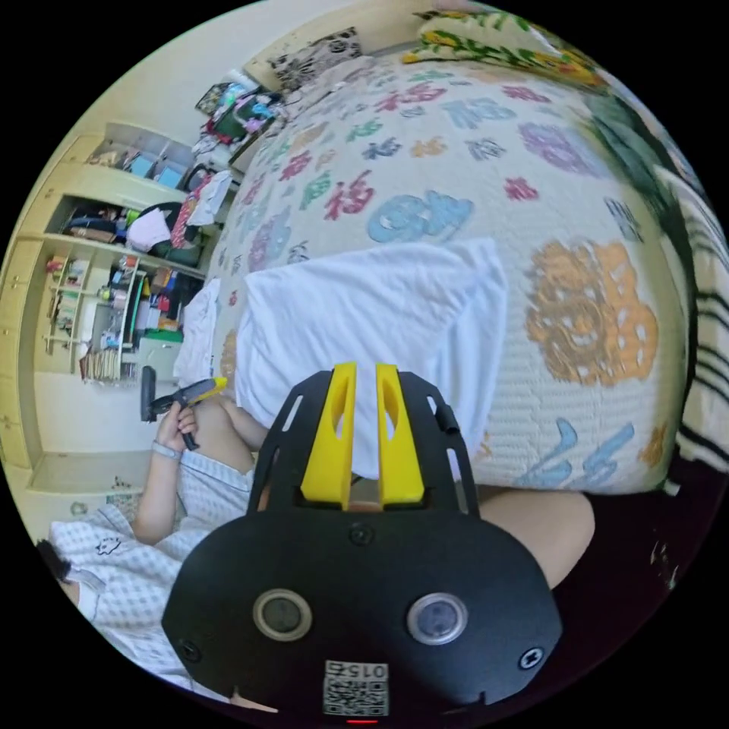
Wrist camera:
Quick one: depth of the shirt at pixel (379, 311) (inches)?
Estimated at 10.3 inches.

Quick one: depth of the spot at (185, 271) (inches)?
Estimated at 62.4 inches.

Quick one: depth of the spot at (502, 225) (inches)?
Estimated at 7.6 inches.

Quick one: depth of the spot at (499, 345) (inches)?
Estimated at 7.8 inches.

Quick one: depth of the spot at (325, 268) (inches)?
Estimated at 12.2 inches.

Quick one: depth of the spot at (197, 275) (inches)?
Estimated at 67.6 inches.

